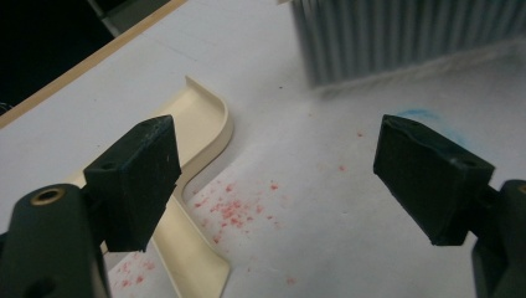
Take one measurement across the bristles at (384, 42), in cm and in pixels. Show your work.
Real size ≈ 13.2 cm
Opposite edges: (300, 42), (490, 42)
Size in the image = 490 - 300 = 190 px
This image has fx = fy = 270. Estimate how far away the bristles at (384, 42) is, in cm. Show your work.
Distance from the camera = focal length × real size / size in the image = 270 × 13.2 / 190 = 18.8 cm
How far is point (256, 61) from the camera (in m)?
0.271
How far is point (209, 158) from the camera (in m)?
0.202
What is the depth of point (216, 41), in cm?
31.6
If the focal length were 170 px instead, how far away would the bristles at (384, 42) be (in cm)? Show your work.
Distance from the camera = focal length × real size / size in the image = 170 × 13.2 / 190 = 11.8 cm
